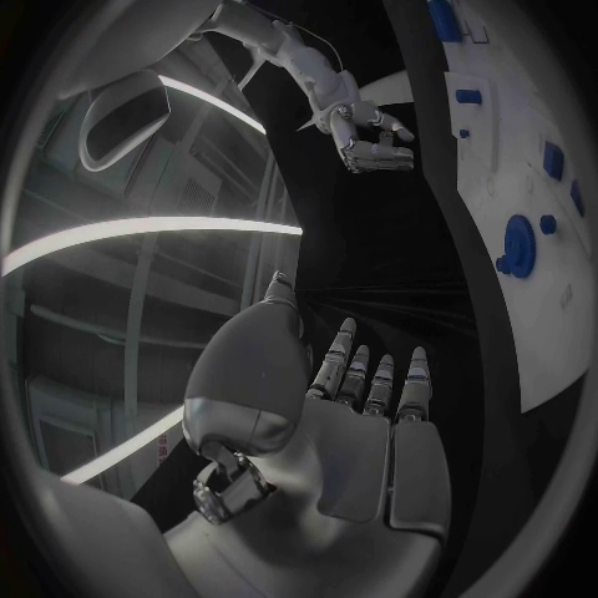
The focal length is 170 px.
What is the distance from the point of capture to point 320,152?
123.4 cm

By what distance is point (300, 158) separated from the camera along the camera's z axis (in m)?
1.38

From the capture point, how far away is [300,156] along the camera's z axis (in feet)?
4.49

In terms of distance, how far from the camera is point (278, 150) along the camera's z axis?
4.616 ft

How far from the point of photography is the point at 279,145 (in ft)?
4.48

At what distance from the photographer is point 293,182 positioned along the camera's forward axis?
1582mm
